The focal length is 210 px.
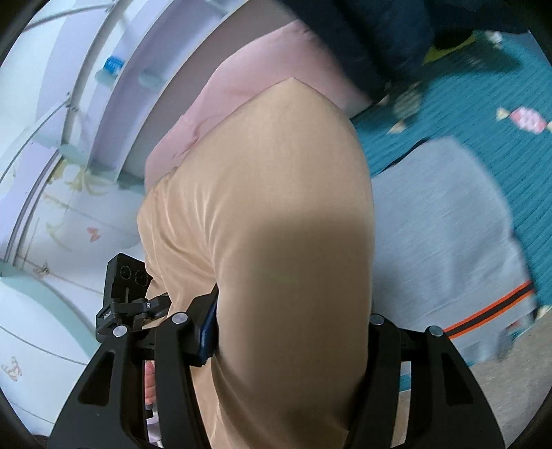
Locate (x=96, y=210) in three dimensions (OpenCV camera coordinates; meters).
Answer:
(-1.049, -0.087, 0.912)

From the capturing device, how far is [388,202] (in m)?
0.306

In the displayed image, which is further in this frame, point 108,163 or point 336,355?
point 108,163

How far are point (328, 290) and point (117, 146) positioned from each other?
1.409 m

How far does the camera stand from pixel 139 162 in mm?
1122

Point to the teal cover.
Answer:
(483, 103)

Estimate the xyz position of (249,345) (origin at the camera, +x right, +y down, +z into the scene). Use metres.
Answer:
(-0.010, 0.042, 0.066)

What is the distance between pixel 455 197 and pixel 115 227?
142.2 centimetres

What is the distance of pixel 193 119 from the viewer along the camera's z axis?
50.4 cm

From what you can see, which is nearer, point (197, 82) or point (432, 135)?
point (432, 135)

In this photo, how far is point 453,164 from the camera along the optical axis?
9.51 inches

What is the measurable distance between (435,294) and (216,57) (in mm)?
1097

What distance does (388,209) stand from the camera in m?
0.302

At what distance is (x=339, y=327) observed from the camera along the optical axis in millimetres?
65

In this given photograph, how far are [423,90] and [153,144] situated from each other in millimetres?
1281

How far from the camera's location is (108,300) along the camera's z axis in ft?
0.665

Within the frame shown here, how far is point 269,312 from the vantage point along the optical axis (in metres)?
0.068

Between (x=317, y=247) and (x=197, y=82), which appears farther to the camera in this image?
(x=197, y=82)
